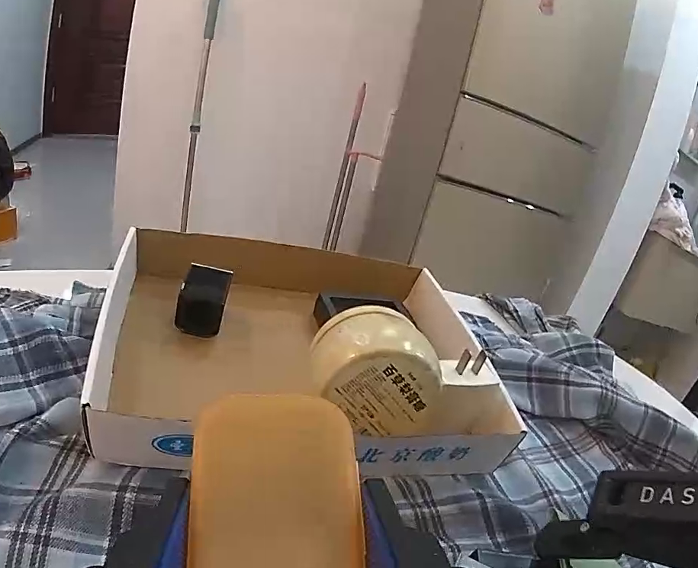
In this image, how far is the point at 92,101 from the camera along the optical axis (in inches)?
136.89

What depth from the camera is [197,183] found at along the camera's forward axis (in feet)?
5.166

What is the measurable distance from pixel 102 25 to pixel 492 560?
437.1cm

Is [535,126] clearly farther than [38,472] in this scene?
Yes

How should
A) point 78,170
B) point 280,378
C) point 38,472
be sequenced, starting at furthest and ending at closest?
point 78,170
point 280,378
point 38,472

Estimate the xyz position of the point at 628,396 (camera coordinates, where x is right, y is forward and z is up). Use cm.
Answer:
(23.0, 32.4, -7.8)

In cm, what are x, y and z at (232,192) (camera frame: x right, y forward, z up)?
(-40.5, 162.4, 33.7)

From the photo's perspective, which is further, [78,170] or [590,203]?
[78,170]

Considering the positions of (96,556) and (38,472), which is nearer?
(96,556)

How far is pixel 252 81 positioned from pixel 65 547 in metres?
1.556

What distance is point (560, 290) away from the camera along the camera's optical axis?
176.2cm

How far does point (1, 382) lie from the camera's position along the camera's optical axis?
0.203m

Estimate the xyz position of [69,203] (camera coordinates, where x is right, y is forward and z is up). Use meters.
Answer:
(-1.514, 2.258, 0.510)

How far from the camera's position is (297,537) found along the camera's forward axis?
9.3 cm

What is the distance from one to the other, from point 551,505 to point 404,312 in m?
0.182

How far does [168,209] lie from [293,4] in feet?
2.804

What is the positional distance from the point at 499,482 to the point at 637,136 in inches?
65.39

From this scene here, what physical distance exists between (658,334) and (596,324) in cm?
104.5

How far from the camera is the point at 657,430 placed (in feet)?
1.011

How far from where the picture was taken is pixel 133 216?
61.81 inches

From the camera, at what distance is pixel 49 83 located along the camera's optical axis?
3.275 m

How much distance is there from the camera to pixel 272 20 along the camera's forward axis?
138.8cm

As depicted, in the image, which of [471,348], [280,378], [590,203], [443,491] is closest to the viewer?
[443,491]
